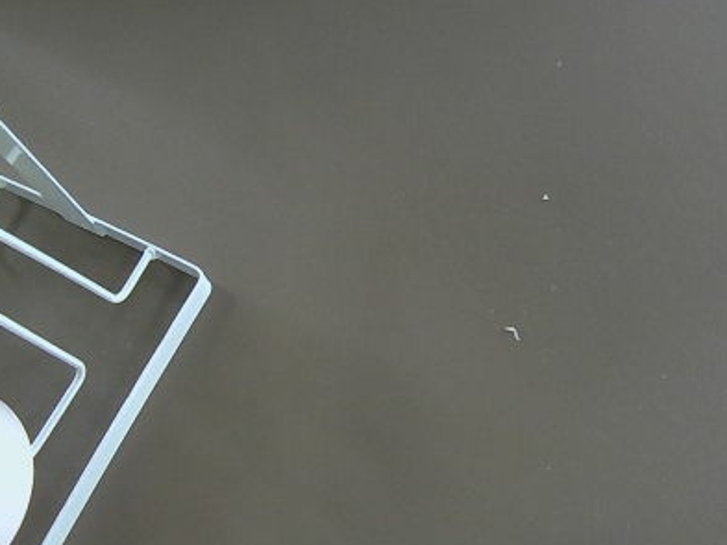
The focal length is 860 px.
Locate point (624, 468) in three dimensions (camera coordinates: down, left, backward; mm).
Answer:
(77, -103, -331)

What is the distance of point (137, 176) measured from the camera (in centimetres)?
39.2

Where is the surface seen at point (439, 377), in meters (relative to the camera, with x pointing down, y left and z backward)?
(0.043, -0.031, -0.350)

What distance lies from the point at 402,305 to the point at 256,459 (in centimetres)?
8.7

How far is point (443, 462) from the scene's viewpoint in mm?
337

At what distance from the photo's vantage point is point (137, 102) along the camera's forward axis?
406 millimetres

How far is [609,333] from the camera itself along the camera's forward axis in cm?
35.1

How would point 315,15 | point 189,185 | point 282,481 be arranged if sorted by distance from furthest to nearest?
point 315,15, point 189,185, point 282,481

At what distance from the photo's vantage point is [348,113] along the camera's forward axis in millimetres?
397

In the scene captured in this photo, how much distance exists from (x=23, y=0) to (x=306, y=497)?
0.905 feet

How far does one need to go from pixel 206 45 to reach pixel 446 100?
0.380 feet

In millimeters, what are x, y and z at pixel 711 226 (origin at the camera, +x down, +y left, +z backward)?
(-20, -149, -365)

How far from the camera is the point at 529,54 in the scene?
40.2 centimetres

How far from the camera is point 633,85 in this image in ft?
1.286

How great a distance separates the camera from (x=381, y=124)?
1.292 feet

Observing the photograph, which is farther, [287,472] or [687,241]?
[687,241]

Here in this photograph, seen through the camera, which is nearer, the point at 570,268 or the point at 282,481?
the point at 282,481

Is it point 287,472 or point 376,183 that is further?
point 376,183

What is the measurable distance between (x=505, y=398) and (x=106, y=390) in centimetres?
16.3

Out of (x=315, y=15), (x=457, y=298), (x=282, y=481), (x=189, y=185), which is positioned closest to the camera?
(x=282, y=481)

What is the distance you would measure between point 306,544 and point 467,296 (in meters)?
0.121

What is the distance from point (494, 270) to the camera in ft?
1.197

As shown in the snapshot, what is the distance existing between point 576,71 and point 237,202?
0.164 meters
